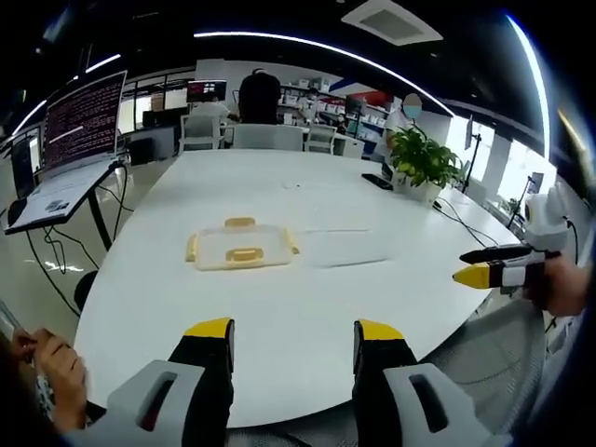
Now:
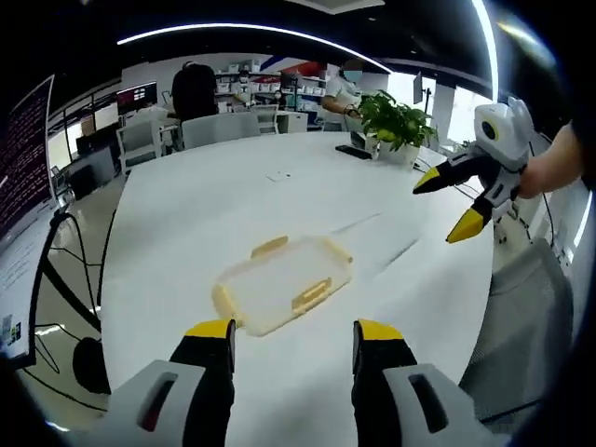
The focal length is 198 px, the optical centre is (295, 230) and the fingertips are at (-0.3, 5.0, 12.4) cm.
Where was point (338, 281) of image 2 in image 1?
[274, 259]
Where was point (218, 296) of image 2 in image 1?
[191, 241]
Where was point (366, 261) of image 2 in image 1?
[313, 256]
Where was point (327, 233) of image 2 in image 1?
[296, 229]
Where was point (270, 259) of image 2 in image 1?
[238, 232]
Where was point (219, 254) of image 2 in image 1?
[208, 220]
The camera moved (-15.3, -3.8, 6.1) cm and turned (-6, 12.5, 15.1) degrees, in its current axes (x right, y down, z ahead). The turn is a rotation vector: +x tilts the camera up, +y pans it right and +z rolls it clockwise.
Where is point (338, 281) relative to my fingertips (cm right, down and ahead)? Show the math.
Match in image 1: (274, 259)
Lens distortion: small
With the camera's turn undone = (274, 259) rotated by (6, -12.5, -15.1) degrees = (236, 249)
Disparity in x = 236 - 338 = -102 px
Pixels from centre = 236 - 295 = -59 px
Depth = (focal length × move right - pixels from centre × move ahead) / disparity = (198 × (-15.3) - (-59) × 6.1) / (-102) = (-3029.4 - (-359.9)) / (-102) = -2669.5 / (-102) = 26.2 cm
Right of the camera ≈ 6.0 cm
Down from the camera ≈ 7.0 cm
From the fingertips = (right, down, depth) - fingertips = (6.0, 7.0, 26.2) - (-0.3, 5.0, 12.4) = (6.3, 2.0, 13.8) cm
Would closing now pinch that exact spot? no
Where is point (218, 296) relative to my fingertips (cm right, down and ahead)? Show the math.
Match in image 1: (191, 241)
Lens distortion: too large to triangulate
Estimated depth ≈ 23.5 cm
Right of the camera ≈ -10.0 cm
Down from the camera ≈ 8.6 cm
From the fingertips = (right, down, depth) - fingertips = (-10.0, 8.6, 23.5) - (-0.3, 5.0, 12.4) = (-9.7, 3.6, 11.1) cm
Would closing now pinch that exact spot? no
